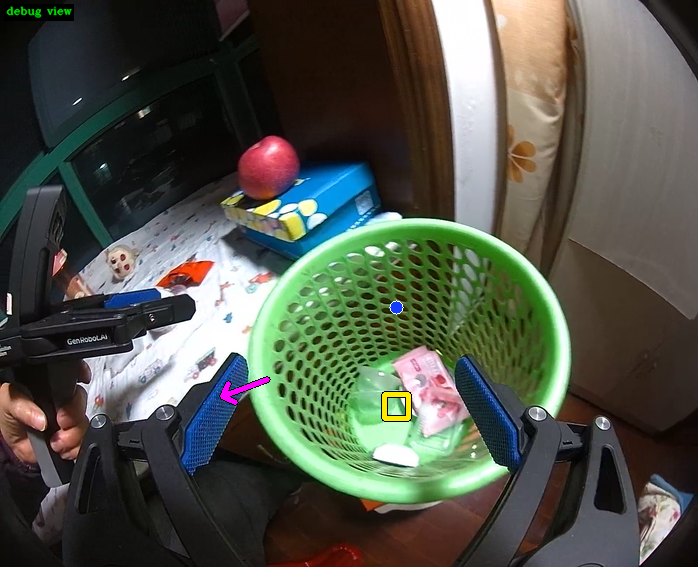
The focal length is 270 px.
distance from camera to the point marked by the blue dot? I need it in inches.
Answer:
14.4
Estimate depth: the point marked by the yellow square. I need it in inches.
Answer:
14.2
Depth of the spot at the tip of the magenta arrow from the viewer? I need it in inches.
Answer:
3.4
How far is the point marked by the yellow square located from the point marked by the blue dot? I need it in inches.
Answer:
5.8
